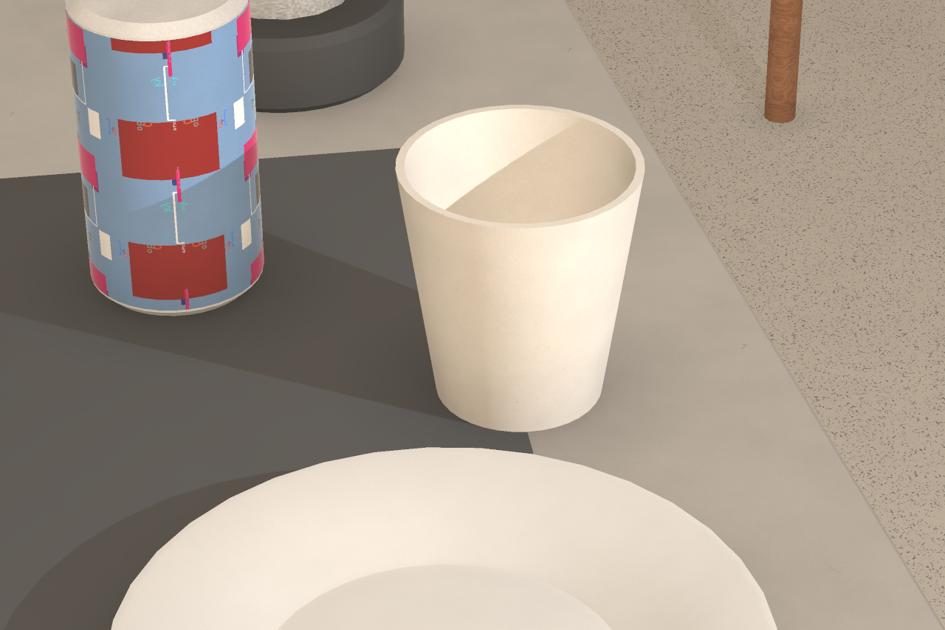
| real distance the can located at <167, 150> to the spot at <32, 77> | 22.5 cm |
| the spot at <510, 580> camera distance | 88.4 cm |
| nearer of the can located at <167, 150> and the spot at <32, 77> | the can located at <167, 150> |
